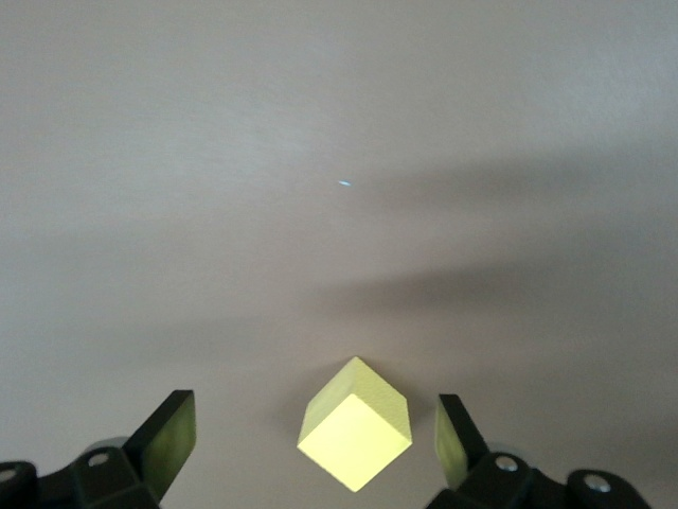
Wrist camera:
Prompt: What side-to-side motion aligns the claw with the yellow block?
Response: Roughly 1.9 cm to the right.

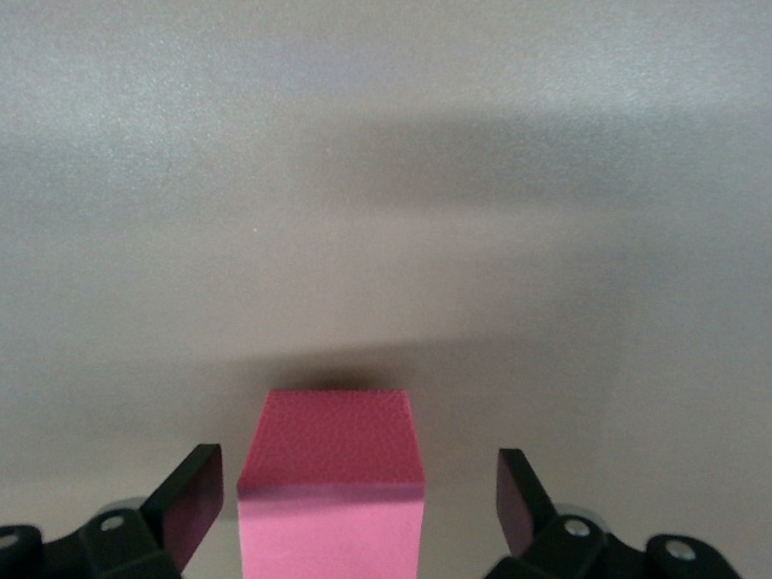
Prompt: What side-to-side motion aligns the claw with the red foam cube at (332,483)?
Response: Roughly 0.7 cm to the left.

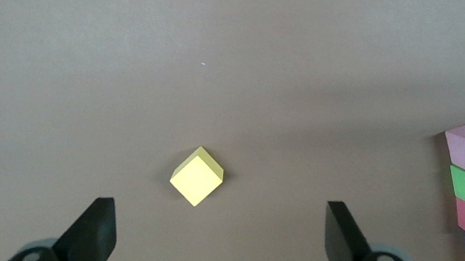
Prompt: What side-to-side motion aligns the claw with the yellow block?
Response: Roughly 6.6 cm to the left.

